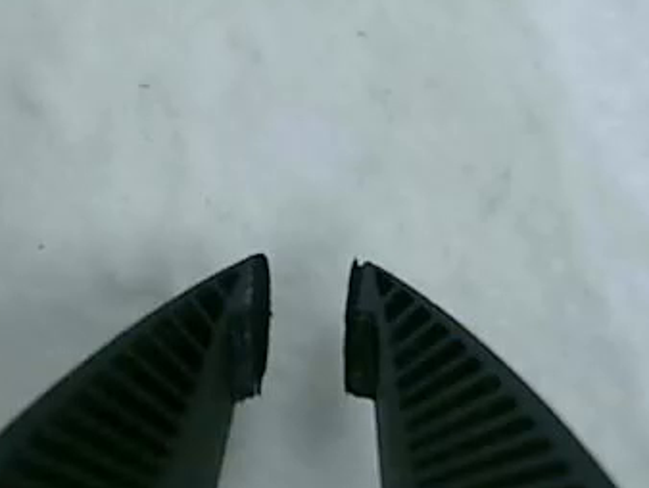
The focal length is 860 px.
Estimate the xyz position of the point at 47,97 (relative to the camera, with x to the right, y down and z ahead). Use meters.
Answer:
(-0.050, -0.027, 0.156)

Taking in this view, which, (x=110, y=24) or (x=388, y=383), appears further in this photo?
(x=110, y=24)

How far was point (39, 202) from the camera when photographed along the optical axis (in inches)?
6.12

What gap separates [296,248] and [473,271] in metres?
0.031

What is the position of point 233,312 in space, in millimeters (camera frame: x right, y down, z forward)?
(-13, 10, 124)

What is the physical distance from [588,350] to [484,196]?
0.031 meters

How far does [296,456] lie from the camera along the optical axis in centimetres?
15.2

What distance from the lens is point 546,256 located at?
150 millimetres

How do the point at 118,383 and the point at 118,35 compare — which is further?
the point at 118,35

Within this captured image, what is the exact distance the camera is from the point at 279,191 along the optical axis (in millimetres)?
153

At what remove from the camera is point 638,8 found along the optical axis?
15.0cm

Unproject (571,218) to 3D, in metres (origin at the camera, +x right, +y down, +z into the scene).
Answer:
(0.043, -0.005, 0.150)

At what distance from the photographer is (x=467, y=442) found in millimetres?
98

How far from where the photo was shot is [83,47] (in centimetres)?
15.6

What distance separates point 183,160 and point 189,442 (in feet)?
0.211

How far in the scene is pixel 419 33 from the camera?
0.152m

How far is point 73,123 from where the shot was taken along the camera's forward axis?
0.155 metres

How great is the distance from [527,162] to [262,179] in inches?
1.83

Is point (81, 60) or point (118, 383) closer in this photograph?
point (118, 383)

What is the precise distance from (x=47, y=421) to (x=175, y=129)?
0.069 metres
